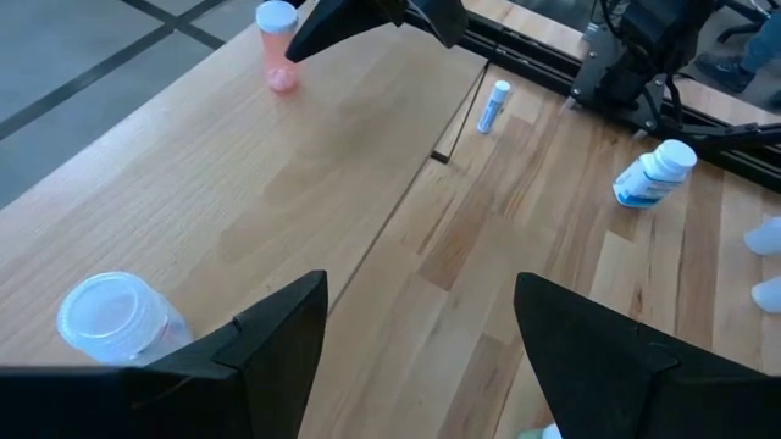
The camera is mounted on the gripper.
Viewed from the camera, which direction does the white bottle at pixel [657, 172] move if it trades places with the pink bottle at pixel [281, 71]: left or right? Left
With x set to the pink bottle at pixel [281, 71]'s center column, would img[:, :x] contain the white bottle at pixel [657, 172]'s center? No
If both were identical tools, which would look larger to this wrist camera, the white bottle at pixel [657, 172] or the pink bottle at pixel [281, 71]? The pink bottle
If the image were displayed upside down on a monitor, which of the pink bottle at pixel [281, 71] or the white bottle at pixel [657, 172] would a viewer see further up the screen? The white bottle
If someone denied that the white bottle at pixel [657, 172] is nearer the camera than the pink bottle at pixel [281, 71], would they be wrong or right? Right
